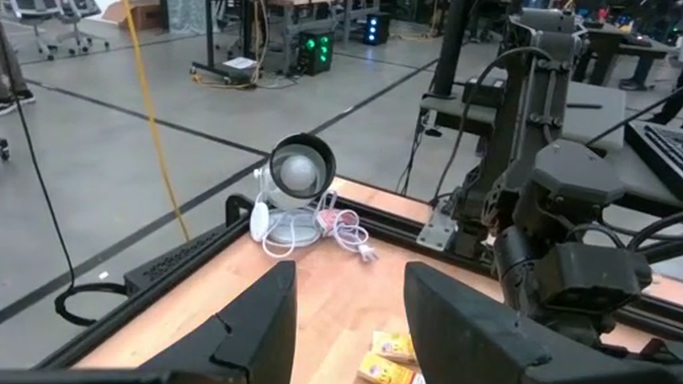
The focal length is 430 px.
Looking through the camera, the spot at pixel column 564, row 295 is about 12 inches away.
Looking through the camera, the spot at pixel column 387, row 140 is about 145 inches away.
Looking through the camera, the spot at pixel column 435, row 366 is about 3 inches away.
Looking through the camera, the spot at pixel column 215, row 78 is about 190 inches away.
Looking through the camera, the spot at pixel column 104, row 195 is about 97 inches away.
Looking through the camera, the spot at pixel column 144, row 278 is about 41 inches away.
